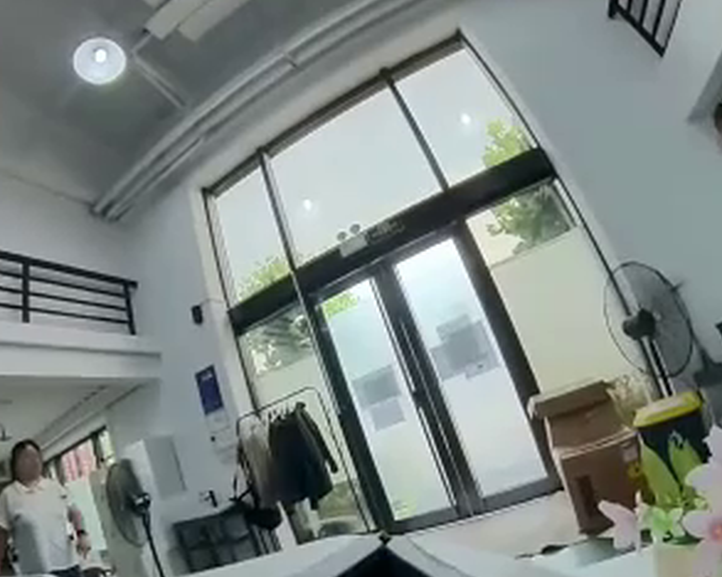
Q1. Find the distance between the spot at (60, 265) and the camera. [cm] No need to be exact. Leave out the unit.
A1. 358

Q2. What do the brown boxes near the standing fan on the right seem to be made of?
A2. Cardboard

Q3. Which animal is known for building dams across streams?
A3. Beavers are known for building dams across streams.

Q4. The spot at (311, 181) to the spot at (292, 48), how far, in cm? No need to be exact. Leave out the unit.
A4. 138

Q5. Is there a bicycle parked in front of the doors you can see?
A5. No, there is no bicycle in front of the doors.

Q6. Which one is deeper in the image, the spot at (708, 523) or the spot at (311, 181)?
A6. spot at (311, 181)

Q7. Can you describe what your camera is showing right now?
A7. It shows a tilted view of a bright, high-ceilinged room with tall glass double doors, a rack of clothes, standing fans, brown boxes, pink flowers and a person at the lower left.

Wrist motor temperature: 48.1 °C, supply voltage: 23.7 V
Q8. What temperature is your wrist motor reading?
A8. My wrist motor is reading 48.1 °C.

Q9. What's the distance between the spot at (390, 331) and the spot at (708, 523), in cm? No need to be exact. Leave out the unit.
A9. 308

